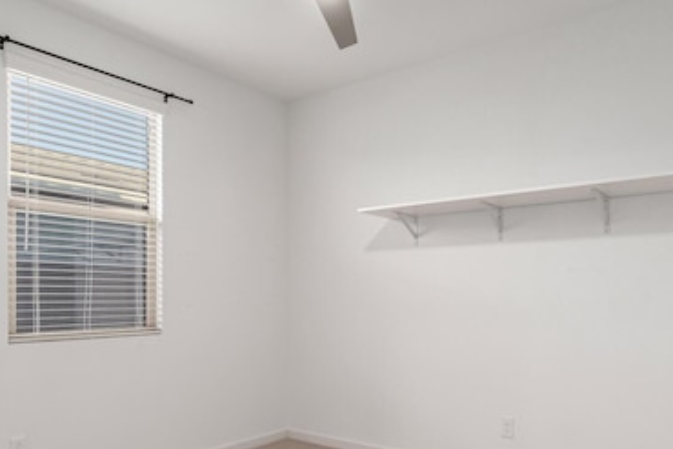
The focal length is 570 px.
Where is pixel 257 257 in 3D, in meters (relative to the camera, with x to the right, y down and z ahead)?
(-0.60, 0.26, 4.33)

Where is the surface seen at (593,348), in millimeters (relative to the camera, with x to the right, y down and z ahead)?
(1406, 679, 3009)

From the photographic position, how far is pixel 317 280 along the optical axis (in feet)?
14.3

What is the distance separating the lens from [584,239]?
3.12 m

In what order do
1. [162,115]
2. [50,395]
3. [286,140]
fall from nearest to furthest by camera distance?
[50,395]
[162,115]
[286,140]

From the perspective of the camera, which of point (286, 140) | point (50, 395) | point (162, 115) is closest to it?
point (50, 395)

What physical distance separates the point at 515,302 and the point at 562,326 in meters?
0.31

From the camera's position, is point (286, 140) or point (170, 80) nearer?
point (170, 80)

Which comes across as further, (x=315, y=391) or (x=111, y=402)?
(x=315, y=391)

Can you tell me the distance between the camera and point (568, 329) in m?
3.11

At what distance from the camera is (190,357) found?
3764 mm

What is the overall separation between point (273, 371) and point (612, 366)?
246 cm

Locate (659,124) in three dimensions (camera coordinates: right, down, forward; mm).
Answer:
(1657, -503, 2941)

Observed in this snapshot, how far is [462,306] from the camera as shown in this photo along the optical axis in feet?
11.6

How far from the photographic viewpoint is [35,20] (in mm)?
3179

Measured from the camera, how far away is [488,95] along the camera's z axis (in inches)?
141

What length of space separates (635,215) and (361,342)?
1.98 meters

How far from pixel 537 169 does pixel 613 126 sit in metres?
0.45

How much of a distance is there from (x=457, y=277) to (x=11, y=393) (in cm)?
260

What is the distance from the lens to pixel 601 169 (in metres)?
3.10

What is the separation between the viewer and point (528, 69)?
3.43 meters

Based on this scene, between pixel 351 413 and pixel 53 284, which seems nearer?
pixel 53 284

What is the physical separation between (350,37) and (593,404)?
2268mm
